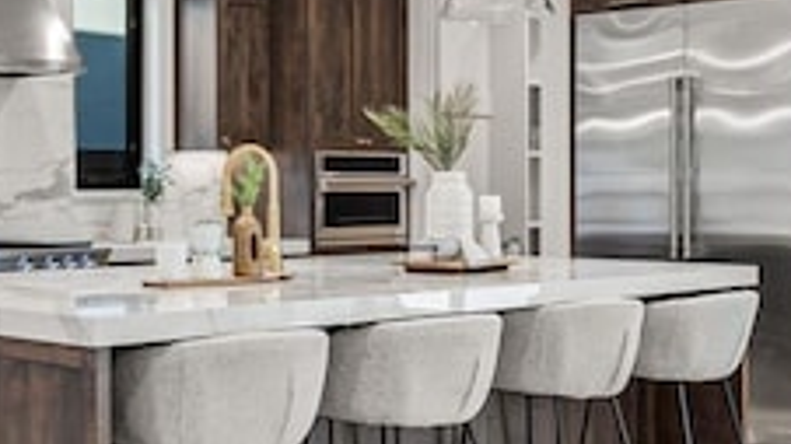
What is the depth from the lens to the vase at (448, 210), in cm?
450.4
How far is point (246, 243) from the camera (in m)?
3.97
